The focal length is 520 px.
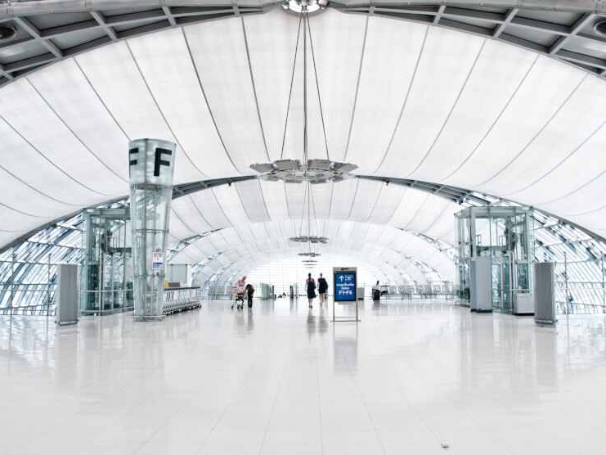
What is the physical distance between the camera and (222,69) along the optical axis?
75.2 ft

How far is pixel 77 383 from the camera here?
23.0 feet

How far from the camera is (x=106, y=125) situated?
25.7m

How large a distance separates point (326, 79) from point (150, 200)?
10.8 meters

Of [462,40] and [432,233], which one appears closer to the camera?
[462,40]

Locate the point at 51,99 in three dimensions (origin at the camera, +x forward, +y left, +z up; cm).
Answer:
(2296, 1109, 565)

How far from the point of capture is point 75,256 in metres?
58.7

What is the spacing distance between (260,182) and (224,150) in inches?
590

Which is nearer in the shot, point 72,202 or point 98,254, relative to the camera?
point 98,254

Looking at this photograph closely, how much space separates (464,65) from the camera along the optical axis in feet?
72.1

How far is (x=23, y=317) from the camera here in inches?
794

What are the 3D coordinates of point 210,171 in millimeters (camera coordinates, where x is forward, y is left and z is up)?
(34179, 6092, 3696)

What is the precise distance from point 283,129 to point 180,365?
69.9ft

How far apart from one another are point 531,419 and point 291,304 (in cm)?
3128

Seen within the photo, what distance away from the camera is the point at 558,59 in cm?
1990

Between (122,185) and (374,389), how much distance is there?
30.8m

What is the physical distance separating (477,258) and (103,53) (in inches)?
688

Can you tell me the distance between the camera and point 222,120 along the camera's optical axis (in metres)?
26.9

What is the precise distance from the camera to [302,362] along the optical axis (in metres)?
8.70

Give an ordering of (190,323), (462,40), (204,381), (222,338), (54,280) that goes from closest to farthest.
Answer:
1. (204,381)
2. (222,338)
3. (190,323)
4. (462,40)
5. (54,280)

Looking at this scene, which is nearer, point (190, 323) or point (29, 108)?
point (190, 323)

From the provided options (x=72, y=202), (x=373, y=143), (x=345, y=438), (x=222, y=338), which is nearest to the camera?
(x=345, y=438)

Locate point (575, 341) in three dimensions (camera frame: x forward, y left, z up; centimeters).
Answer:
(1145, -605, -254)
